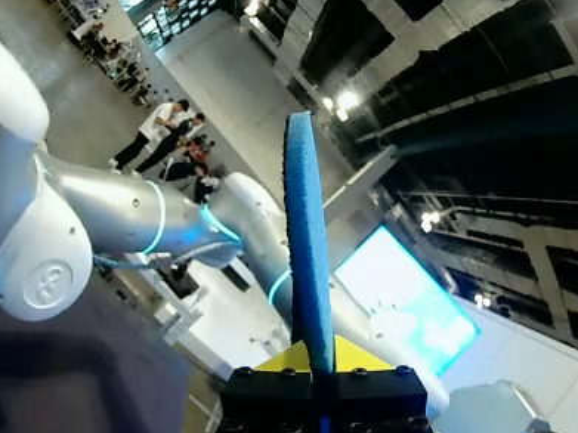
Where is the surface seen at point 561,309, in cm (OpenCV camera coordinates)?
(504.5, 179.7, 402.9)

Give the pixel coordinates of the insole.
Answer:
[305,225]

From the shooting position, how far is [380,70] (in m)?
4.83

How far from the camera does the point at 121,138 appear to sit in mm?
5059

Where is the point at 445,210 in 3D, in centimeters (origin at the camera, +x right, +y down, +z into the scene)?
(327.7, -12.7, 599.3)

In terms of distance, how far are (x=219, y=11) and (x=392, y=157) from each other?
624.5 cm

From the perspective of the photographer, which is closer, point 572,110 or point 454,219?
point 572,110

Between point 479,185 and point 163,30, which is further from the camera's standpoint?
point 163,30

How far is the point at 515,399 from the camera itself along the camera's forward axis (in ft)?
1.17

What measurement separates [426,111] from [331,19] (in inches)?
99.74

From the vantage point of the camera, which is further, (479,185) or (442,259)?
(442,259)

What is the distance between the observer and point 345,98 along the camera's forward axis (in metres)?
6.35

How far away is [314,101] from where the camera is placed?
7.48 m

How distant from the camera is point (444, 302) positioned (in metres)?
1.80

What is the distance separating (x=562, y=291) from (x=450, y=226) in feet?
9.45

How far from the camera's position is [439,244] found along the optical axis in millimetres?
6762

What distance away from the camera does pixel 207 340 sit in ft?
8.38

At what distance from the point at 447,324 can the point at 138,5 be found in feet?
28.50
